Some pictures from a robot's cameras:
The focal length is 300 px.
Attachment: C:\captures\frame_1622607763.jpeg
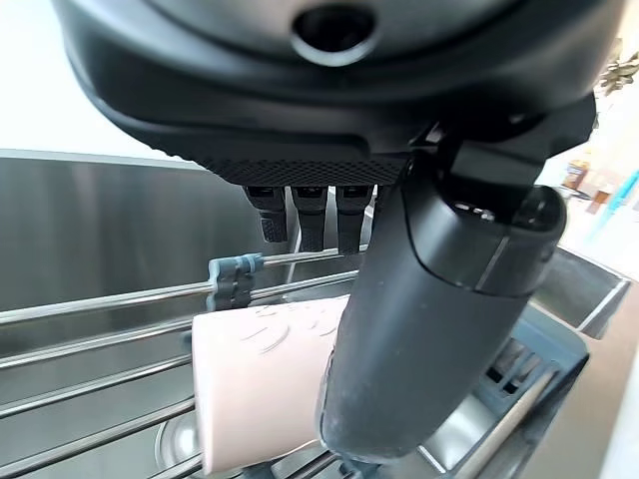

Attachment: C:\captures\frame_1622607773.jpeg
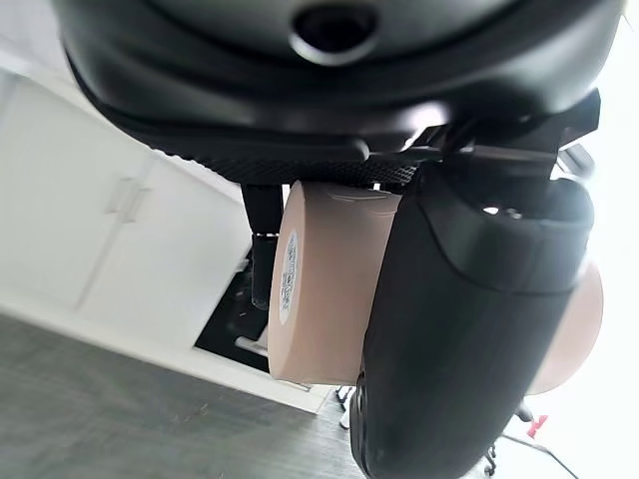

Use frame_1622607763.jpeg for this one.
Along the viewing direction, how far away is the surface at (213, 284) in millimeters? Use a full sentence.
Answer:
The depth of the surface at (213, 284) is 198 mm.
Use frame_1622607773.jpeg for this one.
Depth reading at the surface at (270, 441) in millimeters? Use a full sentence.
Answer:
In camera coordinates, the surface at (270, 441) has a depth of 1039 mm.
